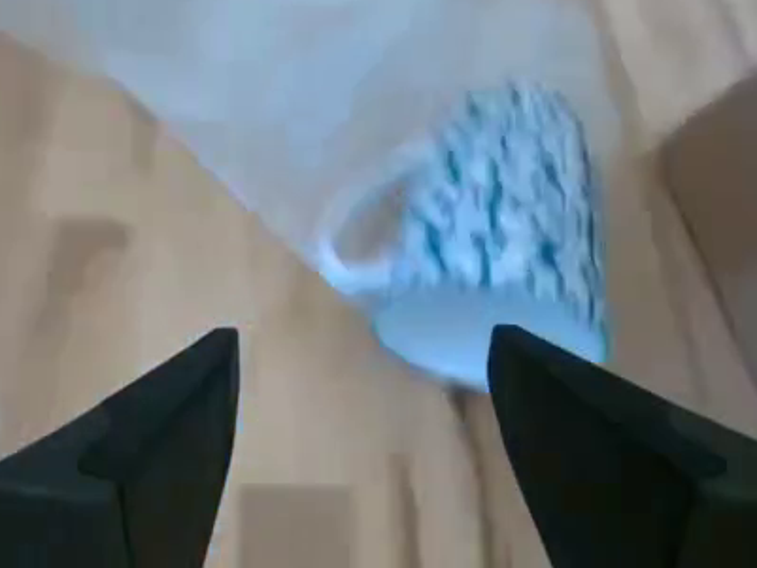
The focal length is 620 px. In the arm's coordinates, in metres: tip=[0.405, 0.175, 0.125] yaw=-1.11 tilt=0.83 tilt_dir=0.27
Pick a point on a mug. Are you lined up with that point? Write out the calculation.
Mug: pixel (472, 221)
Where the gripper would land if lowered vertically: (273, 455)
Gap right in the picture ≈ 0.059 m
Gap up in the picture ≈ 0.071 m
Picture right, in the arm's axes = (cos(yaw), sin(yaw)) = (cos(-1.11), sin(-1.11)) = (0.445, -0.896)
Picture up, in the arm's axes = (-sin(yaw), cos(yaw)) = (0.896, 0.445)
Move = gap right · picture right + gap up · picture up = 0.059 · (0.445, -0.896) + 0.071 · (0.896, 0.445) = (0.090, -0.021) m
Goal = tip + move = (0.405, 0.175) + (0.090, -0.021) = (0.495, 0.154) m
Distance to move = √(0.090² + (-0.021)²) = 0.092 m
Lined up (within 0.02 m)? 0.092 ≥ 0.02, so no
